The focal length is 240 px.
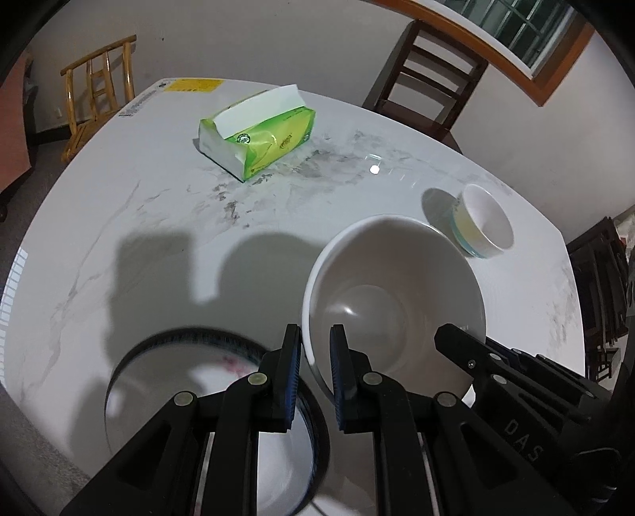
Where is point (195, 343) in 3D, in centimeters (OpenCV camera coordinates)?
(-9.1, 5.6, 16.2)

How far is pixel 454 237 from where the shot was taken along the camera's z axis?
0.329m

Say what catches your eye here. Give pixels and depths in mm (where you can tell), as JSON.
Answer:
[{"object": "marble counter", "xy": [158, 222], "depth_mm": 234}, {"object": "dark-rimmed plate", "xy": [223, 381]}, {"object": "large white bowl", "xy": [396, 293], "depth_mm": 162}, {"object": "small striped bowl", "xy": [482, 222], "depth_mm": 337}, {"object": "green tissue pack", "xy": [258, 135], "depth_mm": 246}]

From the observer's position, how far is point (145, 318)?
19.3 centimetres

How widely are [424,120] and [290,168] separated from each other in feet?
2.889

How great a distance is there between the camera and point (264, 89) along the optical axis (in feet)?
1.275

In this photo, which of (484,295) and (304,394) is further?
(484,295)

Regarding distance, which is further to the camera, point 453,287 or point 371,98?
point 371,98

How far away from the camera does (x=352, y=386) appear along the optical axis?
7.5 cm

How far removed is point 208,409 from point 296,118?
0.316 meters

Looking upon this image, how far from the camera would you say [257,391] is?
0.071 m

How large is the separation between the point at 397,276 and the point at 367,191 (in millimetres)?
198

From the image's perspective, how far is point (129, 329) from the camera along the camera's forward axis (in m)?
0.184

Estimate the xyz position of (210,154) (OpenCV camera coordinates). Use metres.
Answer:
(-0.141, -0.153, 0.277)

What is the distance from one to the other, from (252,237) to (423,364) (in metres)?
0.203

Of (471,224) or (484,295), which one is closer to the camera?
(471,224)

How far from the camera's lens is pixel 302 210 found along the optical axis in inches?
11.09

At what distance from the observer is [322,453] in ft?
0.521
